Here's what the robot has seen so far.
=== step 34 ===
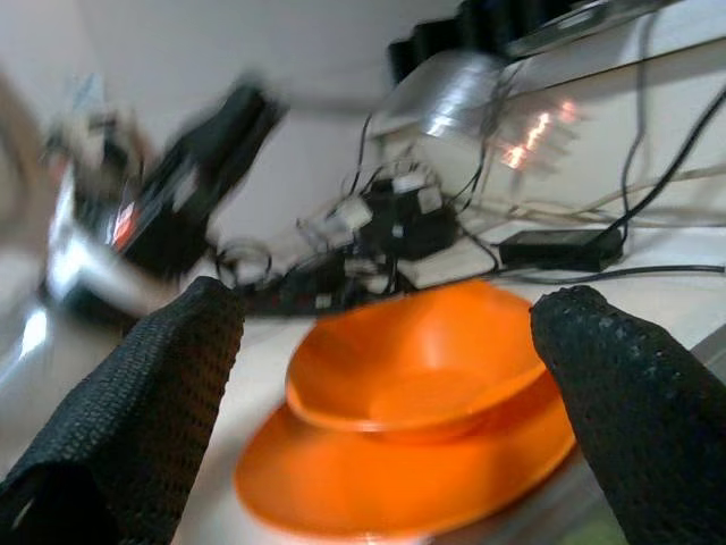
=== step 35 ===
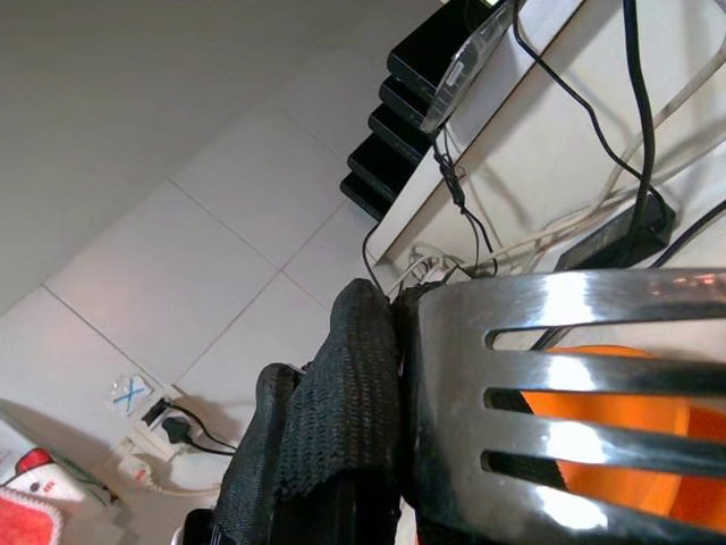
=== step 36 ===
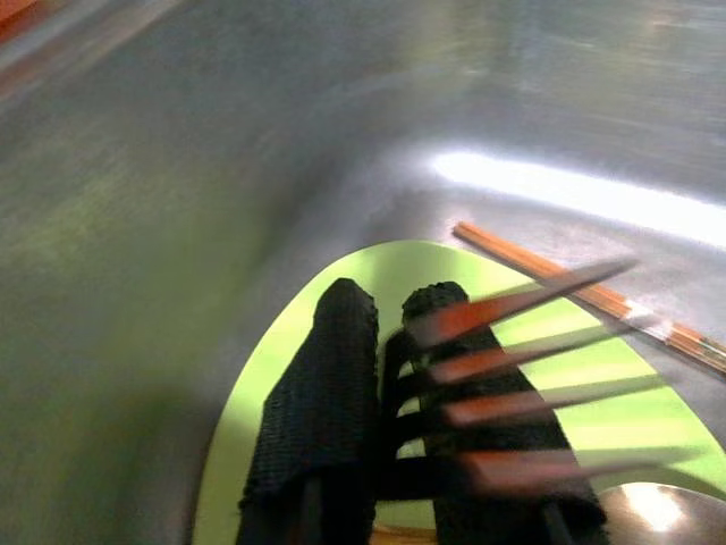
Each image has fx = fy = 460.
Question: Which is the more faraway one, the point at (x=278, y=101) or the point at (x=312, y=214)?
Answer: point at (x=312, y=214)

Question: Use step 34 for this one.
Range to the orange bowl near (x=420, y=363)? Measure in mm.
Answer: 376

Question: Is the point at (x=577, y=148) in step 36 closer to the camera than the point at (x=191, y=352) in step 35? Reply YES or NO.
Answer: YES

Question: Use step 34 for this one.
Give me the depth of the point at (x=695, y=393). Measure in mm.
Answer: 60

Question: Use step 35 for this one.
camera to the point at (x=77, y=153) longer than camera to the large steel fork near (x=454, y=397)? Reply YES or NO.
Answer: YES

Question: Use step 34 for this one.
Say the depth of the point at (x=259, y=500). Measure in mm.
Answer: 262

